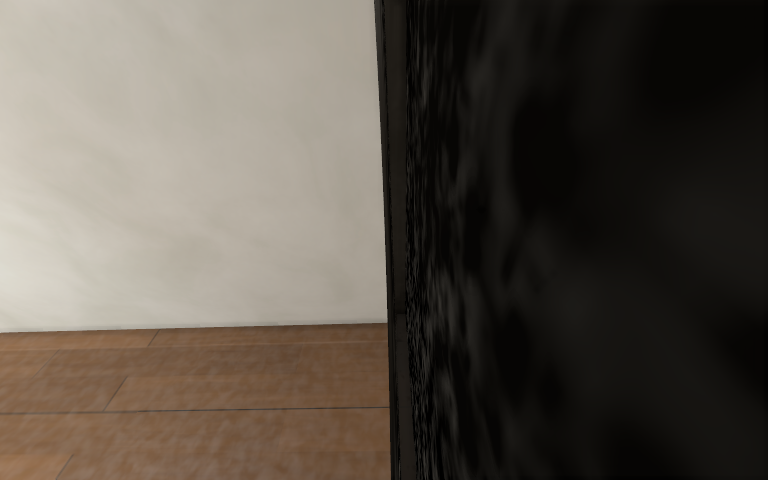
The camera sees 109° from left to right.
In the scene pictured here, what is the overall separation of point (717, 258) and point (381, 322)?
1.401 metres

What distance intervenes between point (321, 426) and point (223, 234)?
0.808 meters

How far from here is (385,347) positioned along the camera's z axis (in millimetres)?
1284

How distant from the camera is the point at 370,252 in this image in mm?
1076

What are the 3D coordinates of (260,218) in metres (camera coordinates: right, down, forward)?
(-0.432, -0.075, 0.972)

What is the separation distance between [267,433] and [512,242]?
127.7 cm

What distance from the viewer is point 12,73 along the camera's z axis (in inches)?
27.10

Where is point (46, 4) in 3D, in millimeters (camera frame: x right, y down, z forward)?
(-732, -511, 604)

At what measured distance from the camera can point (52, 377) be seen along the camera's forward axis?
49.24 inches

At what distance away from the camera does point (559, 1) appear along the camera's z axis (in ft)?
0.258

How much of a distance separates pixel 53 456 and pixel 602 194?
177.8 cm

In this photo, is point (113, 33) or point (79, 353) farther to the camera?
point (79, 353)

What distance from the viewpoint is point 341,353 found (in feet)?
4.173

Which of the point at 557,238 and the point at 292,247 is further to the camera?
the point at 292,247

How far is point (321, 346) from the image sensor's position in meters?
1.303

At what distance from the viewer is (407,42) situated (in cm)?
64.4

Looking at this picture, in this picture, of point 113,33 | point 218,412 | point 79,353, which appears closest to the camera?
point 113,33

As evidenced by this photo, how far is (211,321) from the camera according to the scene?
1380 millimetres

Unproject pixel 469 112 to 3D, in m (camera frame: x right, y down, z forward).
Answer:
(0.052, -0.078, 0.170)

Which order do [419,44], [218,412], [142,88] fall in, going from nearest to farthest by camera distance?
[419,44] < [142,88] < [218,412]

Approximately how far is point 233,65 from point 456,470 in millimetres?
875

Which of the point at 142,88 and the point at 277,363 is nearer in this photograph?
the point at 142,88

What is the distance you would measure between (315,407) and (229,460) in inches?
12.68
